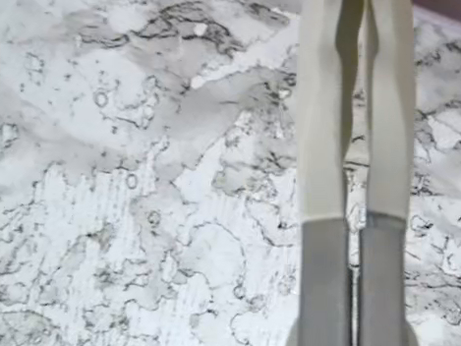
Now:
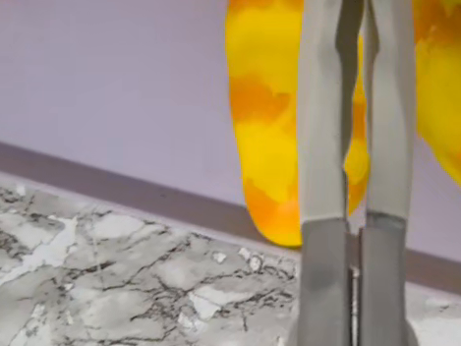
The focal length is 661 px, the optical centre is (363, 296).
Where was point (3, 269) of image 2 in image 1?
[208, 66]
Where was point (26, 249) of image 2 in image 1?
[239, 44]
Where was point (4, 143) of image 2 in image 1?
out of view
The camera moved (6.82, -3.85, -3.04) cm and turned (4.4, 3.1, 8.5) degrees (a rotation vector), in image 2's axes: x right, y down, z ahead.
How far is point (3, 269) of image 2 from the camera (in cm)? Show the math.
In image 1: (208, 66)
Lens distortion: small, but non-square pixels can throw off triangulation
Estimated depth ≈ 26.6 cm
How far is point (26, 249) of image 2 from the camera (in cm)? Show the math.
In image 1: (239, 44)
Lens distortion: small, but non-square pixels can throw off triangulation
Estimated depth ≈ 26.3 cm
